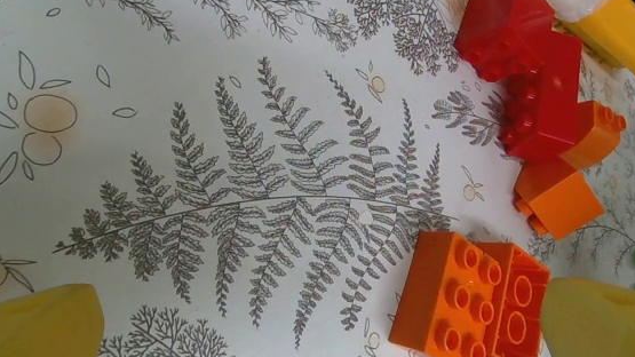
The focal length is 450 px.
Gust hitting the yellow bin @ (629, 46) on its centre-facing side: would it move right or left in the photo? Right.
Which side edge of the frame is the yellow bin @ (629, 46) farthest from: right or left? Left.
